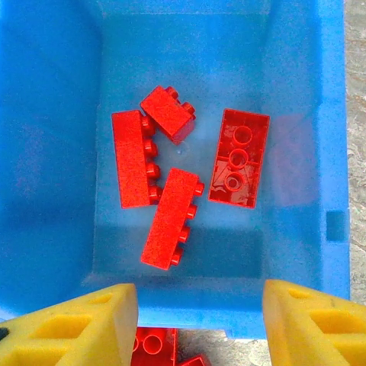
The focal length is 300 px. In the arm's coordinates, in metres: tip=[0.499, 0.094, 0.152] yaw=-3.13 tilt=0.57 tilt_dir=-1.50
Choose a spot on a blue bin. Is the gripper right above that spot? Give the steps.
Blue bin: pixel (311, 114)
Going straight down, the gripper lands at: (205, 253)
Error right in the picture ≈ 0.048 m
Error up in the picture ≈ 0.067 m
Picture right, in the arm's axes = (cos(yaw), sin(yaw)) = (cos(-3.13), sin(-3.13)) = (-1.000, -0.012)
Picture up, in the arm's axes = (-sin(yaw), cos(yaw)) = (0.012, -1.000)
Move = error right × picture right + error up × picture up = 0.048 × (-1.000, -0.012) + 0.067 × (0.012, -1.000) = (-0.047, -0.068) m
Goal = tip + move = (0.499, 0.094) + (-0.047, -0.068) = (0.452, 0.026) m
Length of the move = √((-0.047)² + (-0.068)²) = 0.083 m
Lined up (within 0.02 m)? 0.083 ≥ 0.02, so no
